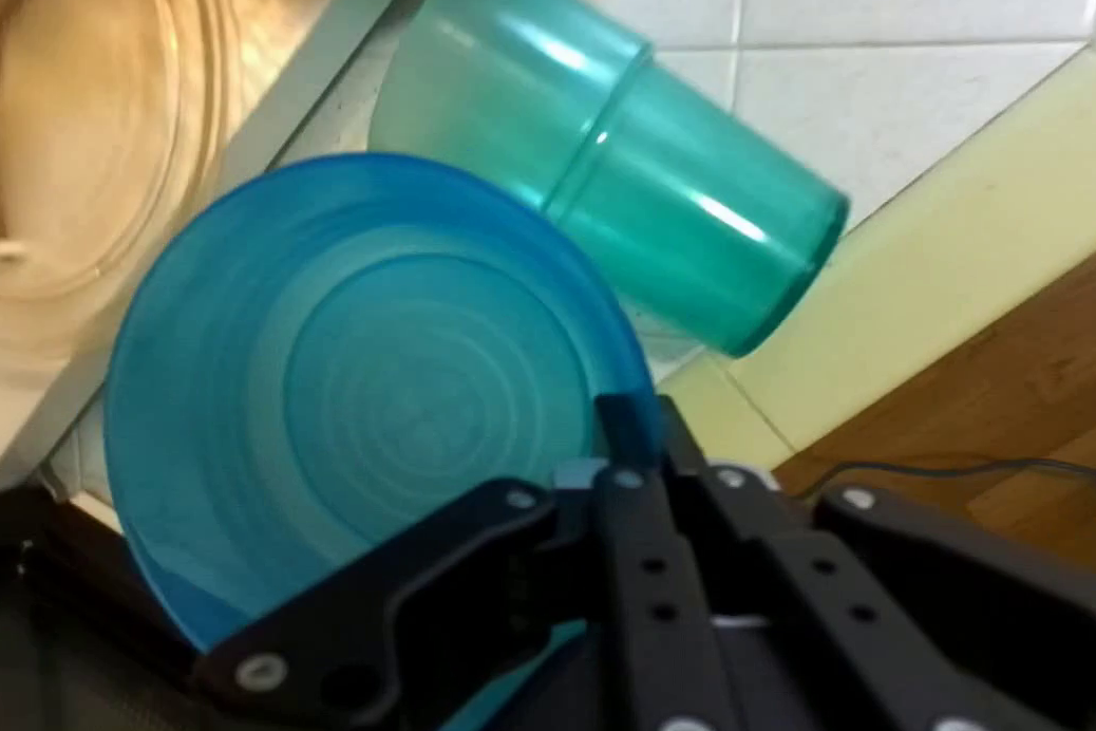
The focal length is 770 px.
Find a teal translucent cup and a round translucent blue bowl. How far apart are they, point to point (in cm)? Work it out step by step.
Teal translucent cup: pixel (532, 99), depth ≈ 22.9 cm
Round translucent blue bowl: pixel (373, 348), depth ≈ 17.8 cm
Difference in the image plane ≈ 8.4 cm
Depth difference = 22.9 - 17.8 = 5.1 cm
Total distance = sqrt(difference in the image plane^2 + depth difference^2) = sqrt(8.4^2 + 5.1^2) = 9.8 cm
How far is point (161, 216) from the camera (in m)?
0.314
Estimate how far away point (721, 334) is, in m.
0.252
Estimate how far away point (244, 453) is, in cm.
18.1
